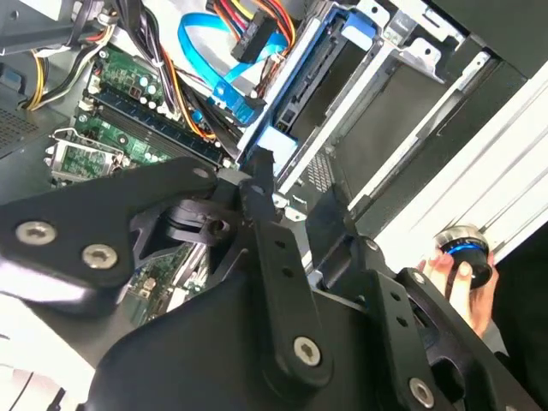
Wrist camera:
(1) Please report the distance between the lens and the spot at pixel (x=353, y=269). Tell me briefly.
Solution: The range from the camera to the spot at pixel (x=353, y=269) is 11.1 centimeters.
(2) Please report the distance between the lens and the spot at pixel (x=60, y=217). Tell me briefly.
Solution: The range from the camera to the spot at pixel (x=60, y=217) is 6.8 centimeters.
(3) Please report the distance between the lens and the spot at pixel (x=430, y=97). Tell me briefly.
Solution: The range from the camera to the spot at pixel (x=430, y=97) is 21.9 centimeters.
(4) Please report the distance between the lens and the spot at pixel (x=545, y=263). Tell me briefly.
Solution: The range from the camera to the spot at pixel (x=545, y=263) is 53.8 centimeters.
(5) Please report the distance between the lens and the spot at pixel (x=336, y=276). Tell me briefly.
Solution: The range from the camera to the spot at pixel (x=336, y=276) is 12.1 centimeters.
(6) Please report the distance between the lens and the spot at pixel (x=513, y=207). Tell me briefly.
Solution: The range from the camera to the spot at pixel (x=513, y=207) is 40.5 centimeters.
